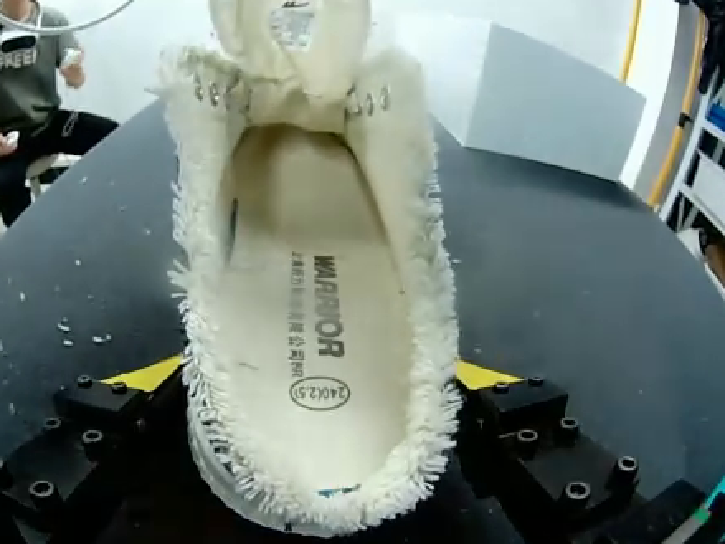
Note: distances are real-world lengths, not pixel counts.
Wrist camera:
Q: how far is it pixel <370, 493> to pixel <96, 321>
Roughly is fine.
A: In the real scene, pixel <370, 493> and pixel <96, 321> are separated by 13 cm, point to point.
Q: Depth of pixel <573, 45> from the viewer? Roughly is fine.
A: The estimated depth of pixel <573, 45> from the camera is 113 cm.
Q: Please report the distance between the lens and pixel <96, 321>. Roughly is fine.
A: Pixel <96, 321> lies at roughly 12 cm from the camera.
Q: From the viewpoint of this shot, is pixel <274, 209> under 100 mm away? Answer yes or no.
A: No.
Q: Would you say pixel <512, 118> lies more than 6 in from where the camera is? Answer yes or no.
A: Yes.
